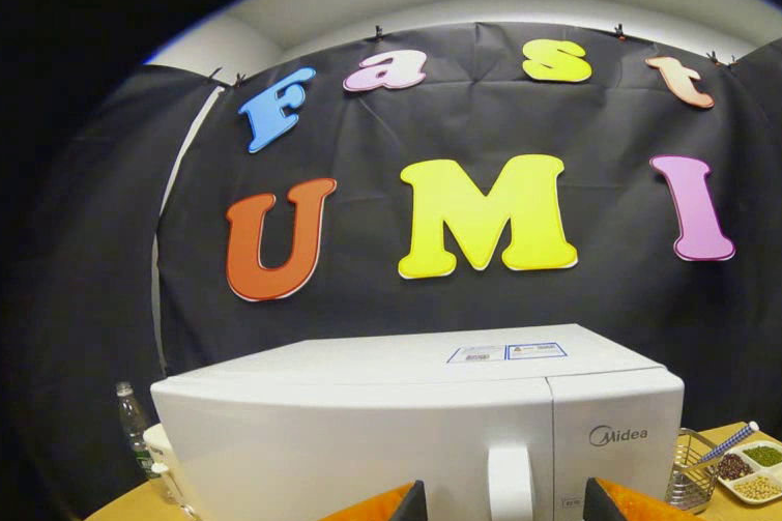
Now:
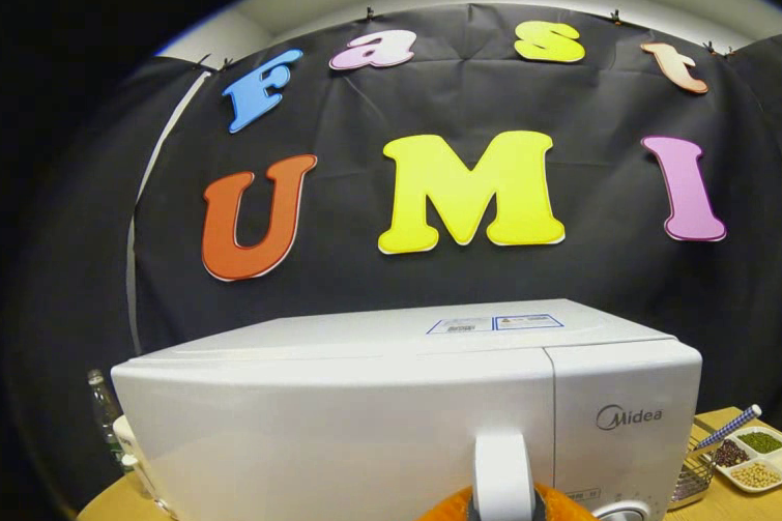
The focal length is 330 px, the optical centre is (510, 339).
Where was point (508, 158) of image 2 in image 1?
[521, 183]
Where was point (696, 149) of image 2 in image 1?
[704, 167]
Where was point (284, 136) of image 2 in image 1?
[302, 158]
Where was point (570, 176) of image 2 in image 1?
[581, 199]
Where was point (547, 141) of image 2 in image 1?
[558, 164]
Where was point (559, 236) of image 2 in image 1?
[572, 260]
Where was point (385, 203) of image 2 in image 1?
[404, 228]
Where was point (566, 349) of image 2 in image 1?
[564, 378]
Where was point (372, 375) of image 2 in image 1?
[403, 405]
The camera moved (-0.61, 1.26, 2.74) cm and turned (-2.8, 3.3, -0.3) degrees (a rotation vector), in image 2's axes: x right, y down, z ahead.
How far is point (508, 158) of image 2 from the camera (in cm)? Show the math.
In image 1: (521, 183)
Lens distortion: too large to triangulate
Depth by eye ≈ 56.2 cm
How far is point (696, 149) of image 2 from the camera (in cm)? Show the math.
In image 1: (704, 167)
Lens distortion: too large to triangulate
Depth by eye ≈ 55.1 cm
